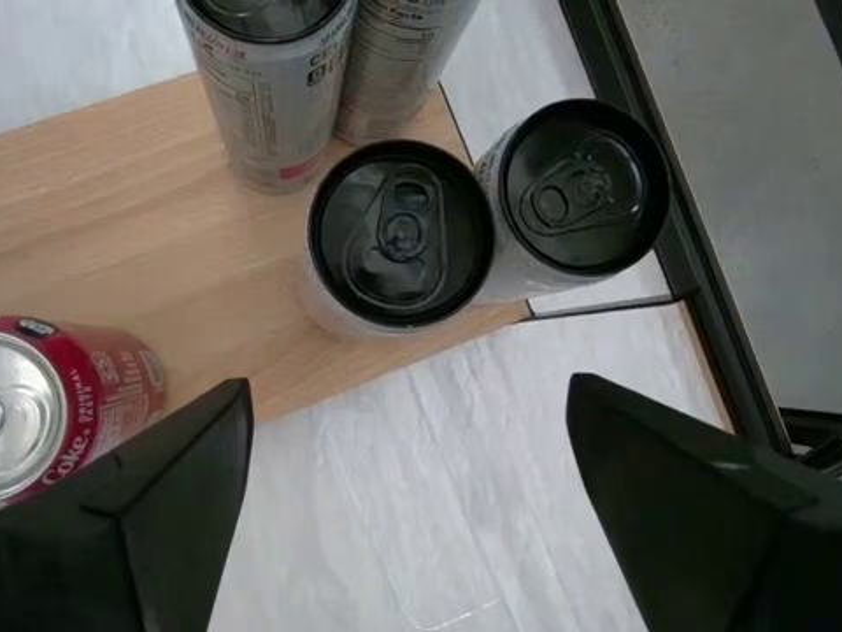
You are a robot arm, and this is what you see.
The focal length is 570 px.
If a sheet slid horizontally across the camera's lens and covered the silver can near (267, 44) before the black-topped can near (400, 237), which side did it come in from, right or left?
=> left
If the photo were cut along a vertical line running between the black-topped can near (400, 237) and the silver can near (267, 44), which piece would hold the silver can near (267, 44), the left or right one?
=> left
